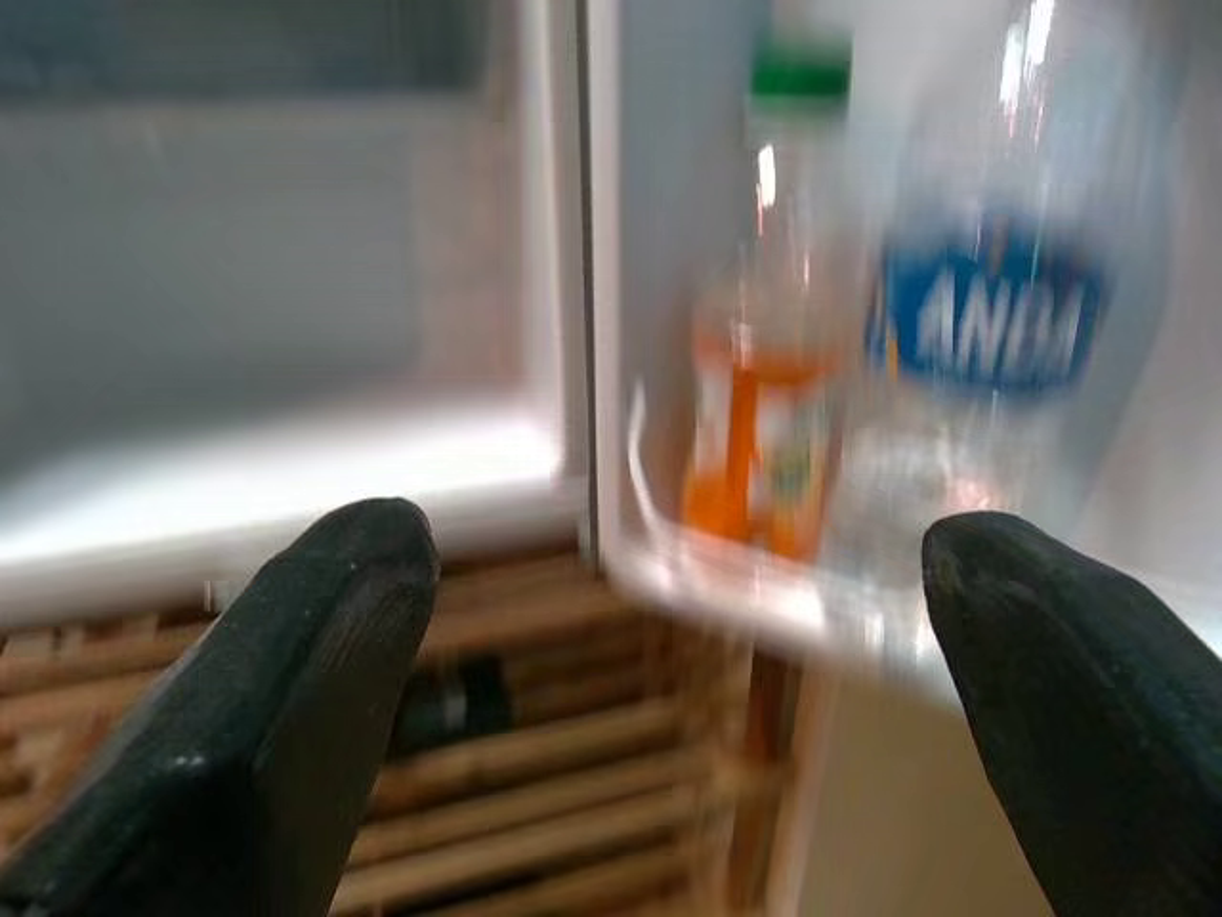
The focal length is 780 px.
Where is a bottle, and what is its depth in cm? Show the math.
Location: (774, 325)
Endpoints: (756, 545), (801, 49)
Size in the image = sqrt((801 - 756)^2 + (545 - 49)^2) = 498 px
Actual size ≈ 16.0 cm
Depth = focal length * actual size / size in the image = 780 * 16.0 / 498 = 25.1 cm
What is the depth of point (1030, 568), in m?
0.079
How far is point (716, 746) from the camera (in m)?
0.551
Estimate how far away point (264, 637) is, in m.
0.064
